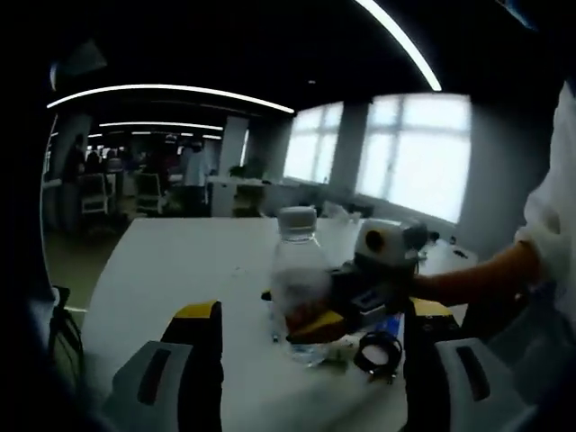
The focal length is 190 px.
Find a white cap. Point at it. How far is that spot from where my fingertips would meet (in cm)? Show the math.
Where the fingertips would meet: at (303, 295), depth ~ 12.4 cm
White cap: at (297, 220), depth ~ 15.2 cm
Forward = object depth - fingertip depth = 15.2 - 12.4 = 2.8 cm
Right of the fingertips ~ -0.5 cm
Down from the fingertips ~ -5.1 cm
Straight-line distance = sqrt(forward**2 + right**2 + down**2) = sqrt(2.8**2 + (-0.5)**2 + (-5.1)**2) = 5.8 cm
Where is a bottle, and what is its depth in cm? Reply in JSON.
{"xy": [301, 276], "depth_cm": 14.9}
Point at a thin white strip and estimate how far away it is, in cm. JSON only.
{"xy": [225, 94], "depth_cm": 323.6}
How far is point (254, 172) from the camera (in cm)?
555.6
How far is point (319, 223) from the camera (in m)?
1.360
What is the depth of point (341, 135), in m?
3.365
